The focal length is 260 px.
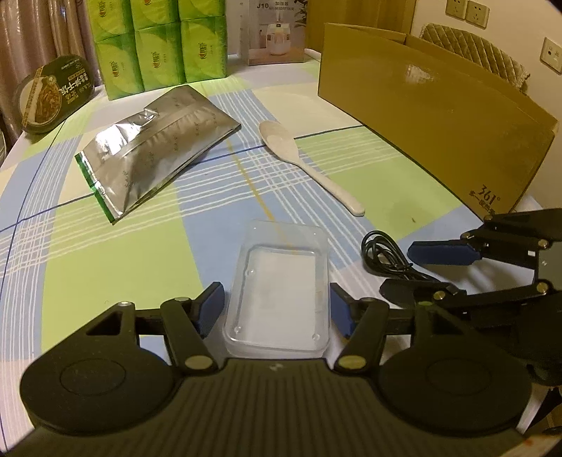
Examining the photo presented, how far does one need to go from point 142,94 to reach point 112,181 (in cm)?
30.2

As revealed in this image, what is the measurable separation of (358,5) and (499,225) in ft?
2.651

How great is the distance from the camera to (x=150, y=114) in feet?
0.697

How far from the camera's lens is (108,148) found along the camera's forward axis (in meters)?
0.196

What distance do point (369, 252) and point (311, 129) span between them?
19.2 centimetres

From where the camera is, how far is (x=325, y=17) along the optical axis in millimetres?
577

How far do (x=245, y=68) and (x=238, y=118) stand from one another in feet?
0.792

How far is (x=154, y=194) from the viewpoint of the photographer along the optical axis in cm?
23.0

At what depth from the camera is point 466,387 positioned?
41mm

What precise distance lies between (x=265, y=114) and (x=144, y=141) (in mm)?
182

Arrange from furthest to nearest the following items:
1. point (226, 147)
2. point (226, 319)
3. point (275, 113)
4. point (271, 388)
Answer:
point (275, 113) > point (226, 147) > point (226, 319) > point (271, 388)

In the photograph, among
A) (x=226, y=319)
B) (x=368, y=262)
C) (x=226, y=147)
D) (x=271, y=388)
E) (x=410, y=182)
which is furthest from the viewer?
(x=226, y=147)

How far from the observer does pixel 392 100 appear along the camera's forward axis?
0.869ft

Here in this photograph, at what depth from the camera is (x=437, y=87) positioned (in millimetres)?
203

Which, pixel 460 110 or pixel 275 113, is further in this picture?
pixel 275 113

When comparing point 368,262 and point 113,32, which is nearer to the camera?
point 368,262

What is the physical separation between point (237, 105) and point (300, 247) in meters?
0.258

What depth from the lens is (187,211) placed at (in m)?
0.218

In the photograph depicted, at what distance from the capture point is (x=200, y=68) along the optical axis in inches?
16.19

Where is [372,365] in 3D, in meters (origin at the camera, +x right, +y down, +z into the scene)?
(0.025, 0.037, 0.058)

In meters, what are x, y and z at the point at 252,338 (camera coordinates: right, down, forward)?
(-0.014, 0.067, 0.142)

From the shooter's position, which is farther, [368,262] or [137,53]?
[137,53]

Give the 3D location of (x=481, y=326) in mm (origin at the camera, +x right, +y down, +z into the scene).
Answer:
(101, 51, 93)
